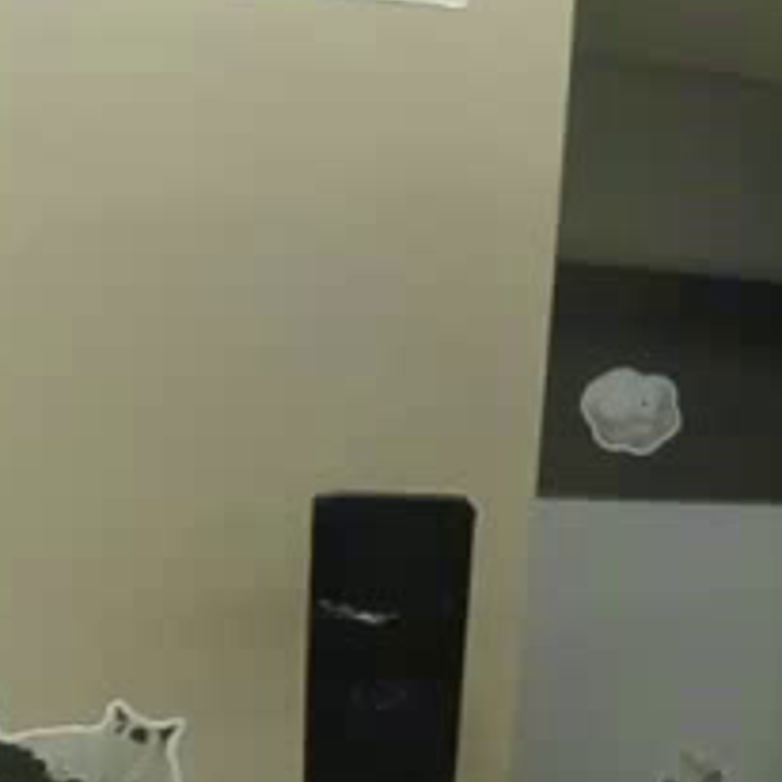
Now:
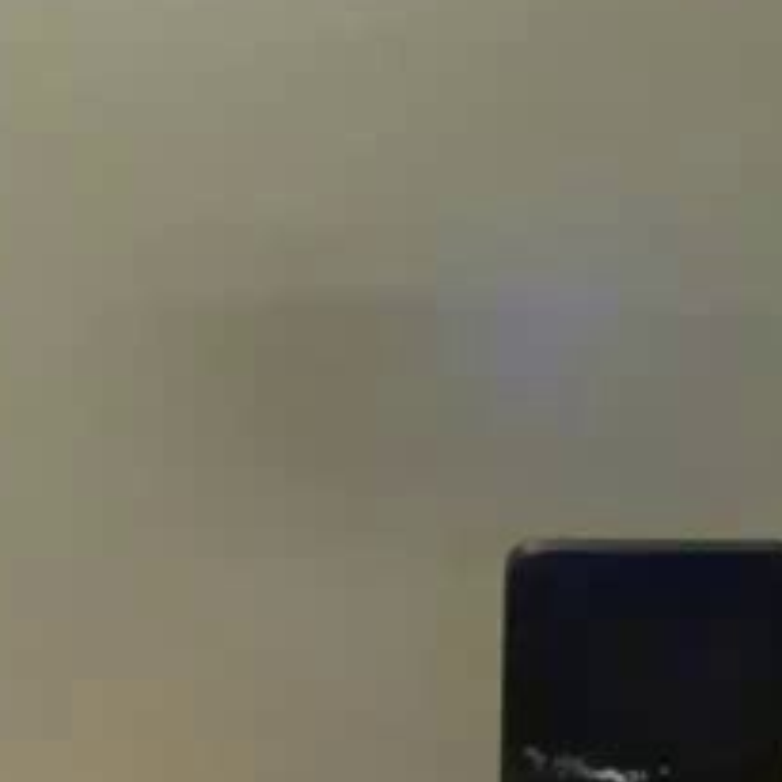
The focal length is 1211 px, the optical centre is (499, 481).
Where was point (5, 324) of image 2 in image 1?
[20, 359]
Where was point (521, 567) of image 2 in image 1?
[317, 505]
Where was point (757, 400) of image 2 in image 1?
[463, 416]
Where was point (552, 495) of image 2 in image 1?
[339, 469]
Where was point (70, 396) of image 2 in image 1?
[59, 403]
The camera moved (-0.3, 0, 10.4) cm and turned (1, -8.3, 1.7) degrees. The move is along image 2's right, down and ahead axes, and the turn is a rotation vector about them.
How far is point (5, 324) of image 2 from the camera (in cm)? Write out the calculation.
Match in image 1: (20, 359)
Lens distortion: too large to triangulate
Depth by eye ≈ 13.7 cm
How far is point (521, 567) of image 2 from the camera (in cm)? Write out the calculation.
Match in image 1: (317, 505)
Lens distortion: too large to triangulate
Depth by eye ≈ 11.2 cm
